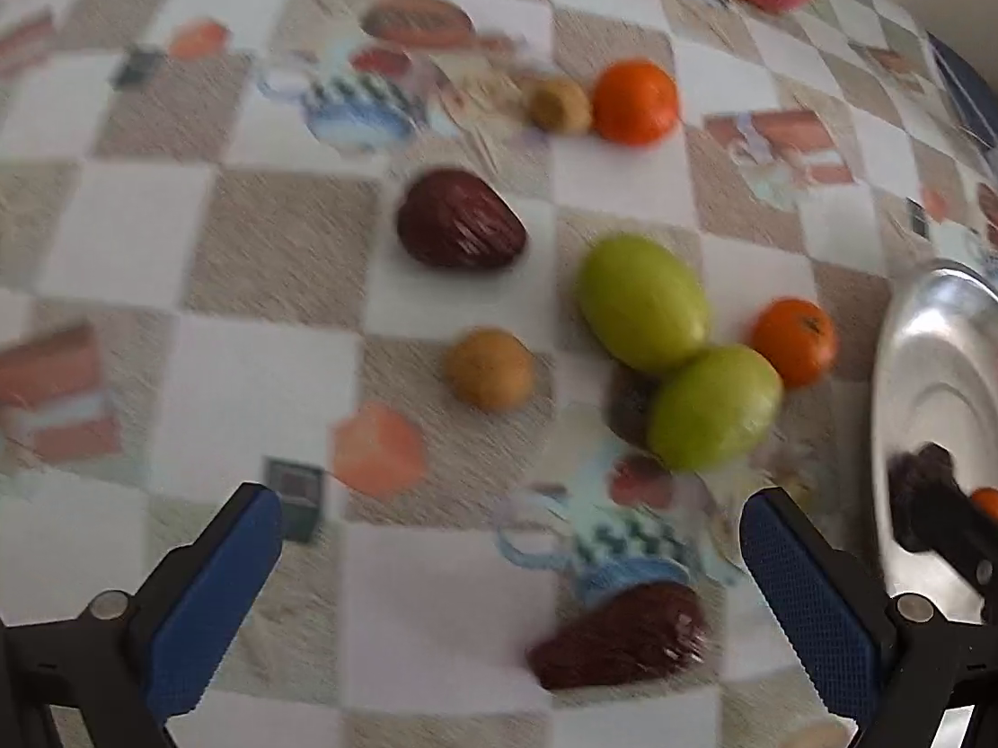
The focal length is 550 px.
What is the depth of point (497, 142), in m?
0.214
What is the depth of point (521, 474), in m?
0.171
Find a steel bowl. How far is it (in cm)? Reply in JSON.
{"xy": [958, 376], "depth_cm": 24.1}
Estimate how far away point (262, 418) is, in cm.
15.7
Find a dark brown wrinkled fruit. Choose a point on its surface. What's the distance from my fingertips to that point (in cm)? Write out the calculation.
Where the fingertips would meet: at (505, 470), depth ~ 13.1 cm
Dark brown wrinkled fruit: at (454, 223), depth ~ 16.7 cm
Forward = object depth - fingertip depth = 16.7 - 13.1 = 3.6 cm
Right of the fingertips ~ -1.6 cm
Down from the fingertips ~ -6.6 cm
Total distance = sqrt(forward**2 + right**2 + down**2) = sqrt(3.6**2 + (-1.6)**2 + (-6.6)**2) = 7.7 cm
